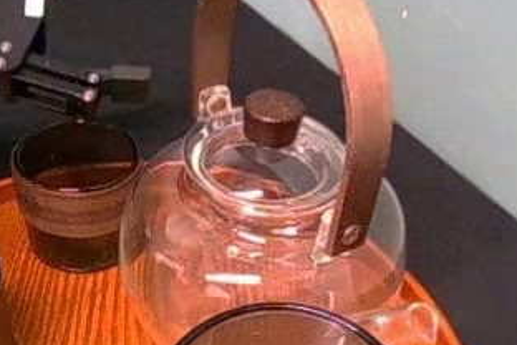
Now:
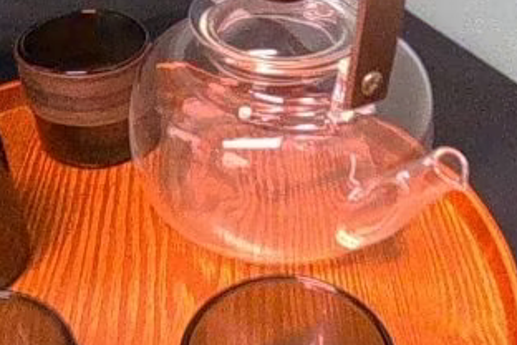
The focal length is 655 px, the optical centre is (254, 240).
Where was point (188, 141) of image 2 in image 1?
[173, 269]
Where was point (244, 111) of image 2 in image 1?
[229, 249]
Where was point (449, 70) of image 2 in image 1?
[421, 175]
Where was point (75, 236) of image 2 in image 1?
out of view
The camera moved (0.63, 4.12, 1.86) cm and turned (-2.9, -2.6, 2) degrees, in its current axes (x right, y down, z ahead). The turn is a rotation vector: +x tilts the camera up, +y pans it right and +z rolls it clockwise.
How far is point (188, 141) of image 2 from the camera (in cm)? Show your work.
In image 1: (173, 269)
Lens distortion: small
Corrected for the turn = (173, 269) rotated by (2.9, 2.6, -2) degrees = (204, 238)
Parallax in y = 238 - 141 = 97 px
Pixels from centre = 238 - 240 = -2 px
Depth = (focal length * move down - pixels from centre * move ahead) / parallax = (655 * 4.12 - (-2) * 1.86) / 97 = (2698.6 - (-3.72)) / 97 = 2702.32 / 97 = 27.9 cm
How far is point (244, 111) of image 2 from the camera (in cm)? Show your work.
In image 1: (229, 249)
Lens distortion: small
Corrected for the turn = (229, 249) rotated by (2.9, 2.6, -2) degrees = (258, 216)
Parallax in y = 216 - 111 = 105 px
Pixels from centre = 216 - 240 = -24 px
Depth = (focal length * move down - pixels from centre * move ahead) / parallax = (655 * 4.12 - (-24) * 1.86) / 105 = (2698.6 - (-44.64)) / 105 = 2743.24 / 105 = 26.1 cm
